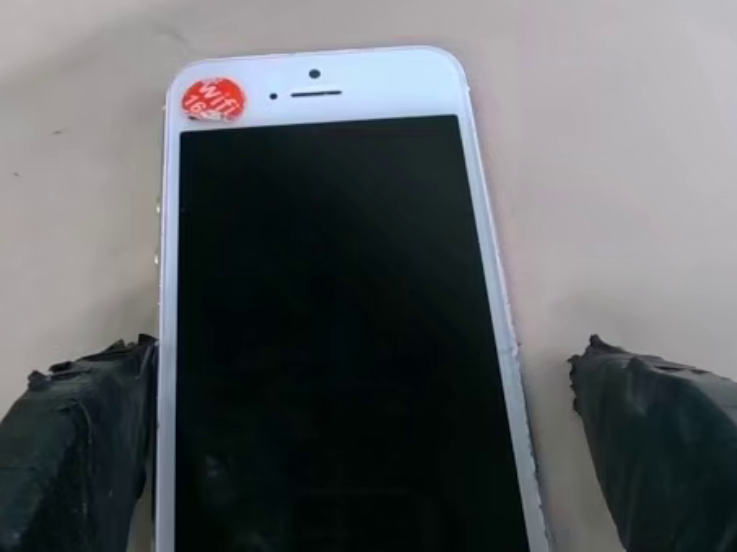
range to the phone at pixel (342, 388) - 9.6 centimeters
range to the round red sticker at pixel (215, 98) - 12.6 centimeters
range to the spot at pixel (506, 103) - 13.5 centimeters
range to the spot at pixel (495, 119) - 13.3 centimeters
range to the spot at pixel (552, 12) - 14.6 centimeters
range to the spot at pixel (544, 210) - 12.5 centimeters
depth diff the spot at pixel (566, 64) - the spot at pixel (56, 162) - 2.0 centimeters
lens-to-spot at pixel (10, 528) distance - 5.2 centimeters
